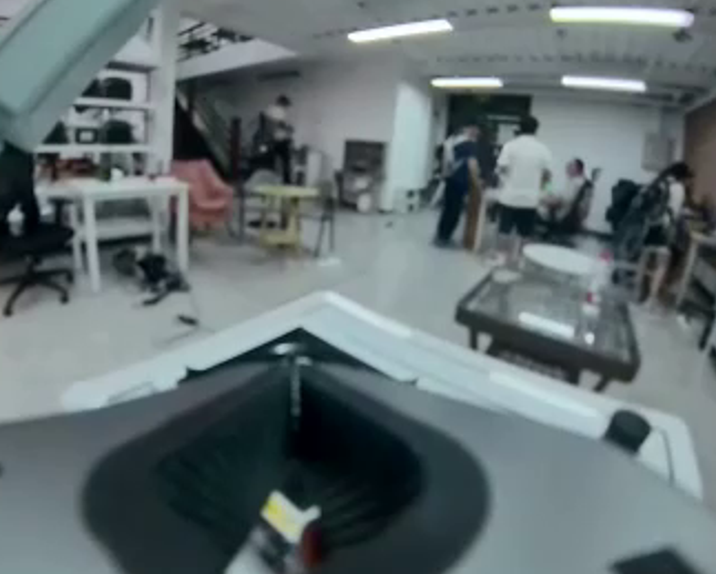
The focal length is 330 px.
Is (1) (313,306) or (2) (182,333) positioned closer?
(1) (313,306)

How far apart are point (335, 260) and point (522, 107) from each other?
5.453 metres

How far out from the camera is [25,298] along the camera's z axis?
1680mm

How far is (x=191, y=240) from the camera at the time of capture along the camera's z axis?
3.383m

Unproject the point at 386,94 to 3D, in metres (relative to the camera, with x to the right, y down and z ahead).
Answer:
(0.603, -3.307, 5.190)

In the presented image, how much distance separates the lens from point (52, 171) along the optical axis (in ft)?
11.541

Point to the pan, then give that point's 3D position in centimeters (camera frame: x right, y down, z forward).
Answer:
(85,16), at (-12.5, -12.0, 8.8)

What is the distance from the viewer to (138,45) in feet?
17.019

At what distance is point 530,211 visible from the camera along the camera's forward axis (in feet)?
11.549

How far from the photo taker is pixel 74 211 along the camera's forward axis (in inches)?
79.13

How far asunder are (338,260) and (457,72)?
181.50 inches

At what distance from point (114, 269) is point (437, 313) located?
270.5 centimetres

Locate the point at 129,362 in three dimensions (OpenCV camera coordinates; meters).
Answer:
(-1.182, 0.460, 1.550)

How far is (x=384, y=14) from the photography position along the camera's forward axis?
11.071 ft

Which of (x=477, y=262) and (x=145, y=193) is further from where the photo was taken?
(x=477, y=262)

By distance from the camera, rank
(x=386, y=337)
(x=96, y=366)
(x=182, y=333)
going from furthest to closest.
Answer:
(x=182, y=333) > (x=96, y=366) > (x=386, y=337)

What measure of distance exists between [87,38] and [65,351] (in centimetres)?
203.9

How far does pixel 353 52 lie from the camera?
15.931ft
